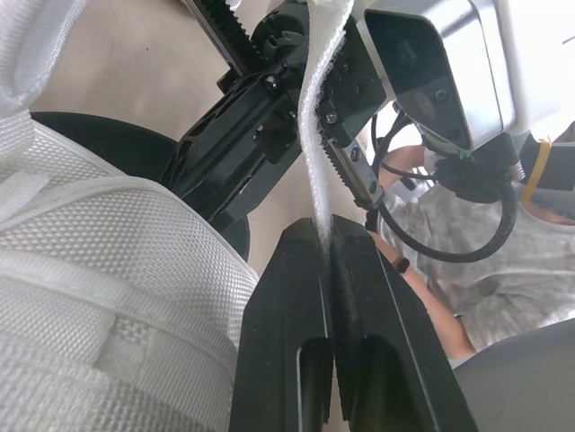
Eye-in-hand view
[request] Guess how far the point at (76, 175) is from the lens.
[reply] 8.6 cm from the camera.
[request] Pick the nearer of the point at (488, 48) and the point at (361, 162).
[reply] Going with the point at (488, 48).
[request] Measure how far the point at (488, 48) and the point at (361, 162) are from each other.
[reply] The distance is about 6.7 cm.
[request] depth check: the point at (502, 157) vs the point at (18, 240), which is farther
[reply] The point at (502, 157) is the more distant one.
